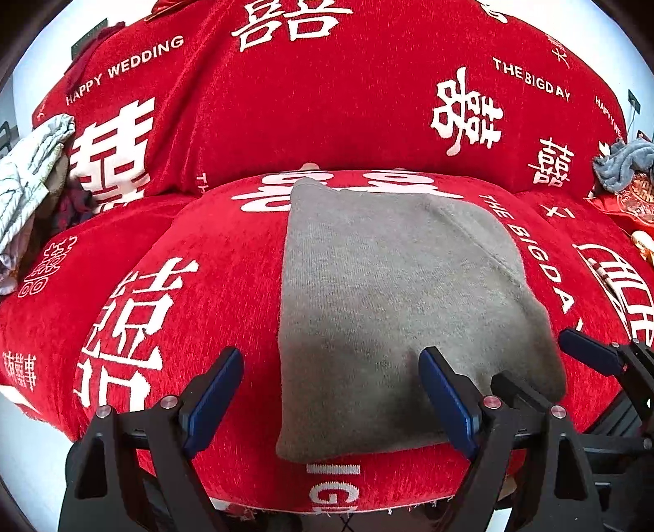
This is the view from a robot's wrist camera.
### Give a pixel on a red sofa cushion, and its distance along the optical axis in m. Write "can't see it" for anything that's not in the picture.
column 203, row 254, 0.279 m

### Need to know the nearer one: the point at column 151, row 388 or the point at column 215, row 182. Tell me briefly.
It looks like the point at column 151, row 388 is nearer.

